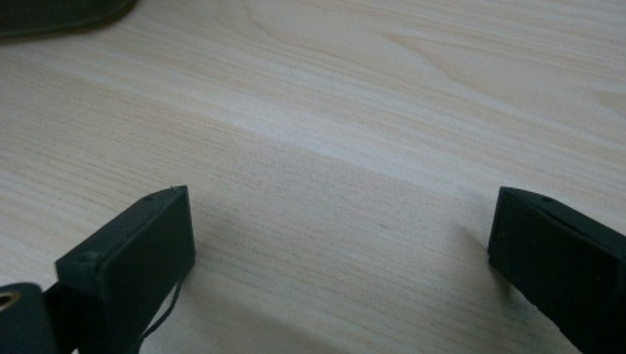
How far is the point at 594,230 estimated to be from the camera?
0.204ft

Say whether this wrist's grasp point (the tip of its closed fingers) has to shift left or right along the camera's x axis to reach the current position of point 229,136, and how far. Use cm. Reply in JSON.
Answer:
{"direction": "left", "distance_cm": 4.0}

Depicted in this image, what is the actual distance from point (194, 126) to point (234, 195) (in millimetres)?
34

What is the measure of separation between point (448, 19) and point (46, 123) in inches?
6.94

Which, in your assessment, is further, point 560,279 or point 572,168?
point 572,168

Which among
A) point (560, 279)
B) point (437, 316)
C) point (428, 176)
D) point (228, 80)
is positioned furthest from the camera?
point (228, 80)

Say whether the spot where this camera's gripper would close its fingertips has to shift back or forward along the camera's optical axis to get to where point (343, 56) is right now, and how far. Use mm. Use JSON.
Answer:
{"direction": "forward", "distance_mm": 26}

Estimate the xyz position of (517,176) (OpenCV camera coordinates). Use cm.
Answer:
(7.2, 0.0, 11.2)

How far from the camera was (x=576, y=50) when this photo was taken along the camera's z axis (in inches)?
5.51

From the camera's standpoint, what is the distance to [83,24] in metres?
0.148

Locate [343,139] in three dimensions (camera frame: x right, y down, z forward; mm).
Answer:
(11, -14, 119)

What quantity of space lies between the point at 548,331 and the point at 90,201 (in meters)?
0.146

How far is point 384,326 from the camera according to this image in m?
0.090

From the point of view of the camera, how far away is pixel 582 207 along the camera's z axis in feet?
0.349

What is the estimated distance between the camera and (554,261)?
0.067 meters

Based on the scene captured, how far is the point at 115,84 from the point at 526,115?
6.49 inches

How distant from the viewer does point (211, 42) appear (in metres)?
0.143

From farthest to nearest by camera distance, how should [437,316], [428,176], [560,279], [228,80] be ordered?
[228,80] → [428,176] → [437,316] → [560,279]

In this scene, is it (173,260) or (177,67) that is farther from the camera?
(177,67)

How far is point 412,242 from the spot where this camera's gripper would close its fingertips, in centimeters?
2.9

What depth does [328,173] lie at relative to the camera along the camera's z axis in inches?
4.43

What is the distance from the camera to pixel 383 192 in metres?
0.109

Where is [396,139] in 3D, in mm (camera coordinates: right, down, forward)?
(31, -14, 119)

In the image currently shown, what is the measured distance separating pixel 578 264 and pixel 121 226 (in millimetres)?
89

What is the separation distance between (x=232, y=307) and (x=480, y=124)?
0.109 meters

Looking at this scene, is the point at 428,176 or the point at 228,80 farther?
the point at 228,80

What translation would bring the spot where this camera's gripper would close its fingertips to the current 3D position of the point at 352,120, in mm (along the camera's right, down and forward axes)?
(6, -28, 11)
